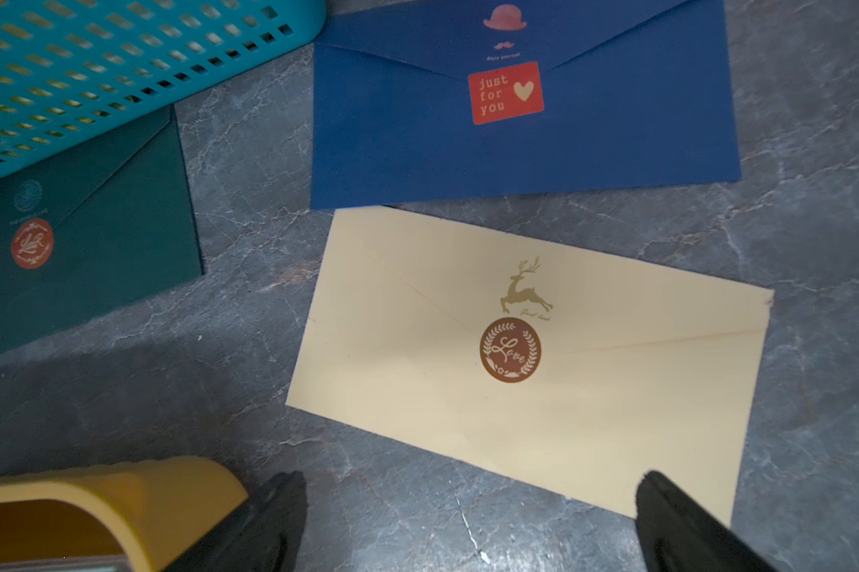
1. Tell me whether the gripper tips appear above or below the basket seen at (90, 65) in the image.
The gripper tips appear below the basket seen at (90, 65) in the image.
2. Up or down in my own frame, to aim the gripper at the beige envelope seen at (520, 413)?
Move the gripper down.
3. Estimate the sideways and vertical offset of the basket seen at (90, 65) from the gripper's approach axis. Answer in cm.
The in-plane displacement from the gripper axis to the basket seen at (90, 65) amounts to 18.3 cm to the left and 10.5 cm up.
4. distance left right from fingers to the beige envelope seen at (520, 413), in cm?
About 2.4 cm to the right.
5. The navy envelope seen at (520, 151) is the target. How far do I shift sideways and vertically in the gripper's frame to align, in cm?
Move the gripper 2.5 cm to the right and 6.9 cm up.
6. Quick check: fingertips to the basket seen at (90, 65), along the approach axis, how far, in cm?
That'd be 12.9 cm.
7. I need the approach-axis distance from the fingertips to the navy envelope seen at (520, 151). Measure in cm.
About 12.9 cm along the axis.
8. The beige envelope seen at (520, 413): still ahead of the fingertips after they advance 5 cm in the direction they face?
yes
